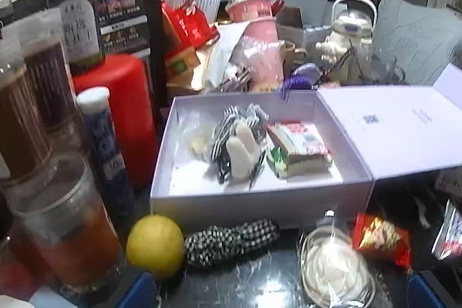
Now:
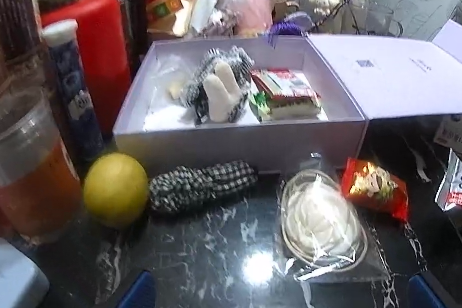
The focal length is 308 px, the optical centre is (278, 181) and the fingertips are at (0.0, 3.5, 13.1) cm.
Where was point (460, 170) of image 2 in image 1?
[456, 220]
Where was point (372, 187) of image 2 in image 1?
[378, 240]
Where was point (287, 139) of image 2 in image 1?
[304, 199]
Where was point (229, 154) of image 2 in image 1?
[254, 213]
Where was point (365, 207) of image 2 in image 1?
[373, 257]
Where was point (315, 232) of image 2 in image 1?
[330, 281]
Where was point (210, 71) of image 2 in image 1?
[231, 133]
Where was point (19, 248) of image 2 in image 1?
[65, 297]
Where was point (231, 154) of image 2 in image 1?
[256, 214]
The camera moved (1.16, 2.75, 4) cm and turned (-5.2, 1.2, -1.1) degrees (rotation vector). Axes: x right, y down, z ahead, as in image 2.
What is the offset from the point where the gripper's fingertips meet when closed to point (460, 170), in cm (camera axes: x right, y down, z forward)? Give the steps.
Match in image 1: (456, 220)
Lens distortion: too large to triangulate
Depth ≈ 23.4 cm
Right of the camera ≈ 15.8 cm
Down from the camera ≈ -1.0 cm
Offset = (right, down, depth) − fingertips = (15.8, -1.0, 23.4) − (0.0, 3.5, 13.1) = (15.8, -4.5, 10.3) cm
If I closed now, would that point be between the fingertips? no
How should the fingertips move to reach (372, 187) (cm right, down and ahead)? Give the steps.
Match in image 1: (378, 240)
Lens distortion: too large to triangulate
Depth ≈ 24.3 cm
Right of the camera ≈ 7.7 cm
Down from the camera ≈ 0.5 cm
Offset = (right, down, depth) − fingertips = (7.7, 0.5, 24.3) − (0.0, 3.5, 13.1) = (7.7, -3.0, 11.2) cm
If I closed now, would that point be between the fingertips? no
